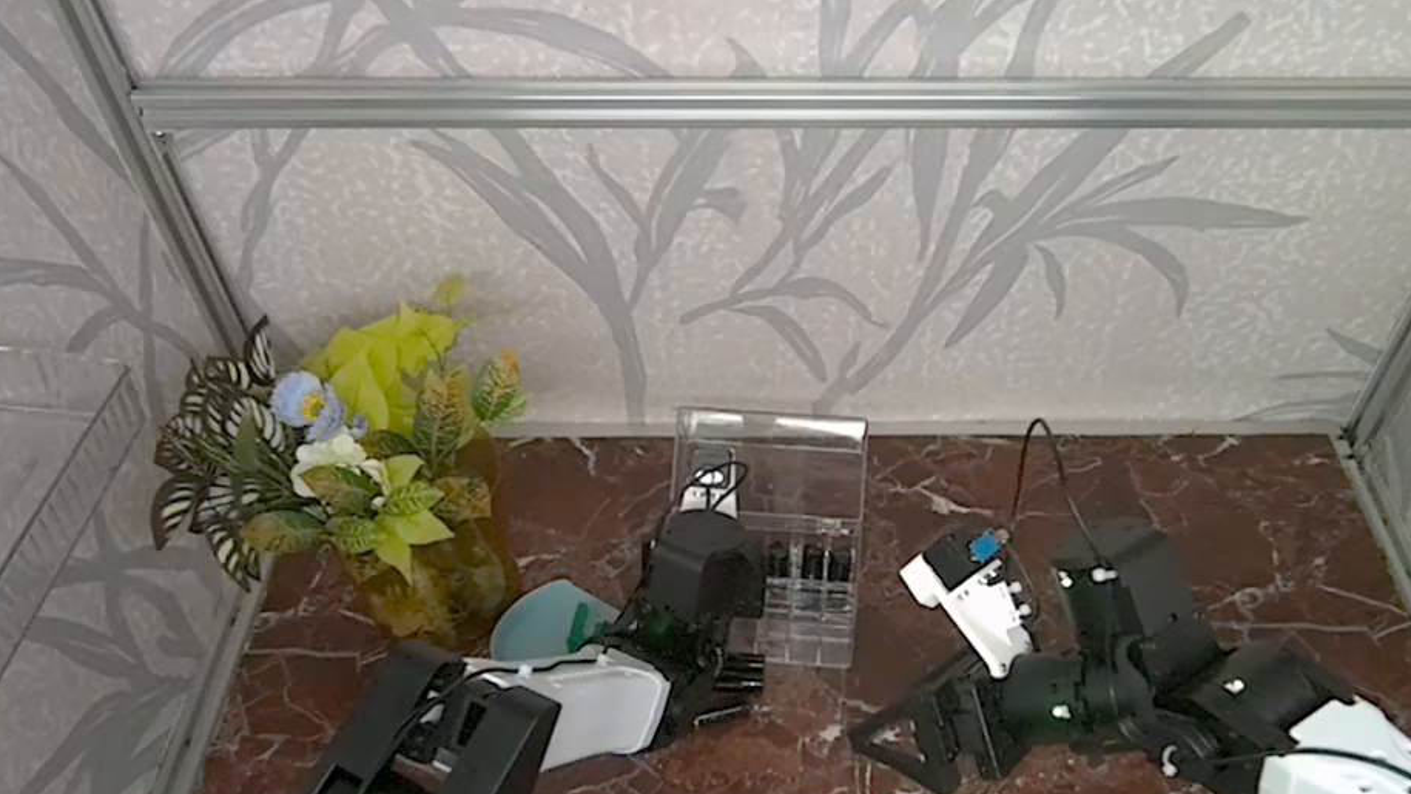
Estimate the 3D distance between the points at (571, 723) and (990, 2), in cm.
67.9
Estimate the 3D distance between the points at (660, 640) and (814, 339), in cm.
49.1
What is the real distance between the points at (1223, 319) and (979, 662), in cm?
65.9
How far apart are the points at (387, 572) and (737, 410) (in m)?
0.465
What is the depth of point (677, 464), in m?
1.203
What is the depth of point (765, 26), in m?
0.935
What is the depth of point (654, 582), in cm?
78.5
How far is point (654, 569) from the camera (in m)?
0.780
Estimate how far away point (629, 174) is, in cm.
103.9
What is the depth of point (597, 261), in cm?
111.1
